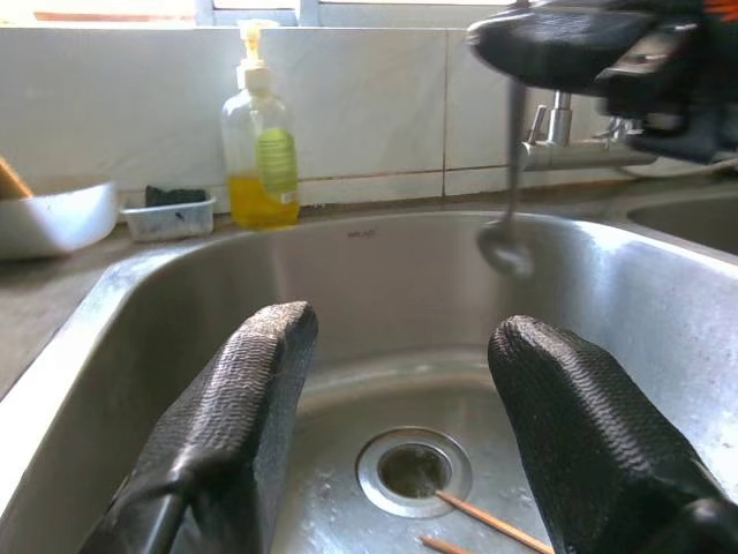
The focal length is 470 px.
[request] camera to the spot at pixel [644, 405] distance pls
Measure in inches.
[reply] 2.6
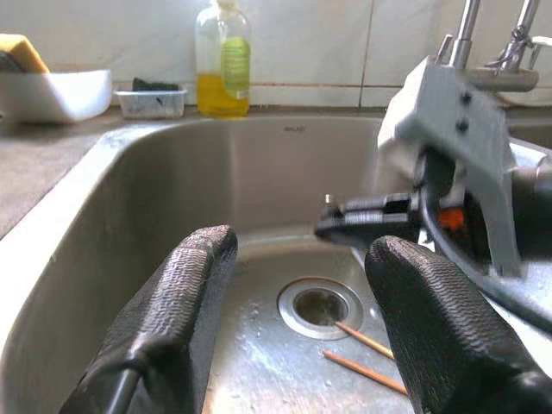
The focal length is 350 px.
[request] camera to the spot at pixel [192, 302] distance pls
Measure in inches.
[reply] 2.5
